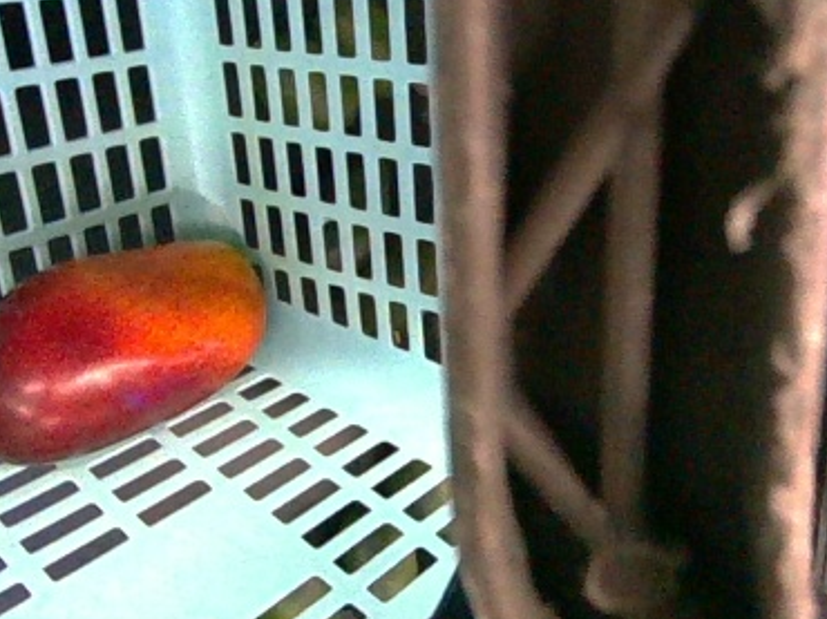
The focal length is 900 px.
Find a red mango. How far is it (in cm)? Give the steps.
Position in the image: (108, 351)
Edges: (72, 260), (146, 428)
Span in the image = √((146 − 72)² + (428 − 260)²) = 184 px
Real span ≈ 6.0 cm
Depth = focal length × real span ÷ span in the image = 900 × 6.0 ÷ 184 = 29.3 cm
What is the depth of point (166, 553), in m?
0.264
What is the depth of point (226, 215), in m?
0.355
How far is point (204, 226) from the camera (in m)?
0.357
